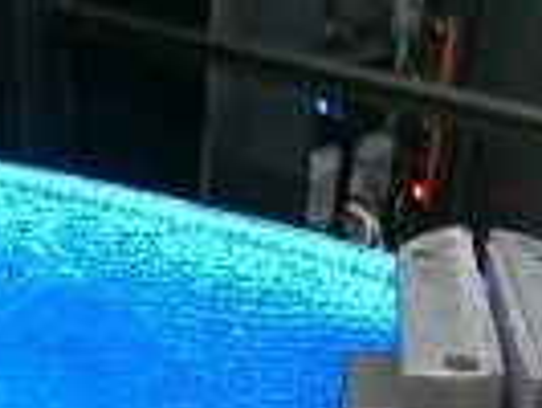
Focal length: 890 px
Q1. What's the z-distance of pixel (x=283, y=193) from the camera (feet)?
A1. 5.3

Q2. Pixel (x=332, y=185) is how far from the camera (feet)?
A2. 6.1

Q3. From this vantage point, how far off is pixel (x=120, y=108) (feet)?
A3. 5.2

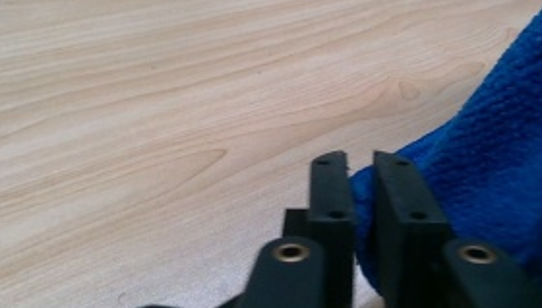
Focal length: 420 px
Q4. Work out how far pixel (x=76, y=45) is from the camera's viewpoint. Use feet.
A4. 0.8

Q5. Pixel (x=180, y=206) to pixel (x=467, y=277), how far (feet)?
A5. 0.4

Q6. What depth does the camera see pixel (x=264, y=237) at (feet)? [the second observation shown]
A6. 0.6

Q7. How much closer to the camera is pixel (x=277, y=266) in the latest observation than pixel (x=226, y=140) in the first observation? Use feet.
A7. 5.3

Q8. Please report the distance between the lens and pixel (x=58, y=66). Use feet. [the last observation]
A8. 0.8

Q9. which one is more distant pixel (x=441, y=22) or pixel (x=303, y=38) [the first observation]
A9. pixel (x=441, y=22)

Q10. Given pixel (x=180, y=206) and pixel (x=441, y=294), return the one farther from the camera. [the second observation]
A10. pixel (x=180, y=206)

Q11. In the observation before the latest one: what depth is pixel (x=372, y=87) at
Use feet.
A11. 3.6

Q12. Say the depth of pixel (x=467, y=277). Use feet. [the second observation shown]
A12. 0.2

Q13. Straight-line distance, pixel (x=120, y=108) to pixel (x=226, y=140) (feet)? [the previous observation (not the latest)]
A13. 0.6

